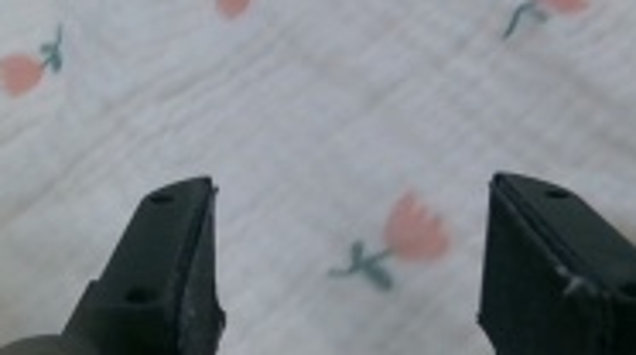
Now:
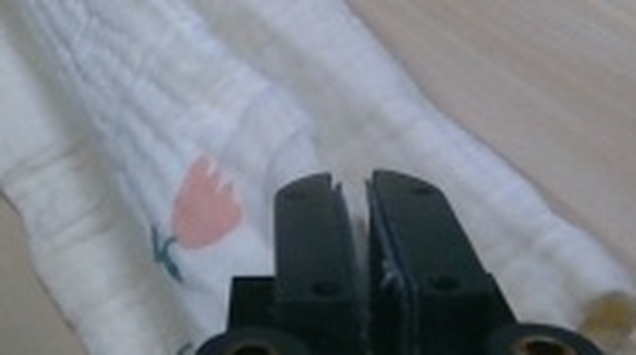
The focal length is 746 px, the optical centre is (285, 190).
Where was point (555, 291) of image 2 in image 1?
hidden
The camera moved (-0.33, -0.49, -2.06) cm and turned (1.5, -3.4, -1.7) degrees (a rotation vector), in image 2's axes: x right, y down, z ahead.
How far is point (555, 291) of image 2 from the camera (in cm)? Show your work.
In image 1: hidden, so can't triangulate
Estimated depth: about 16.2 cm
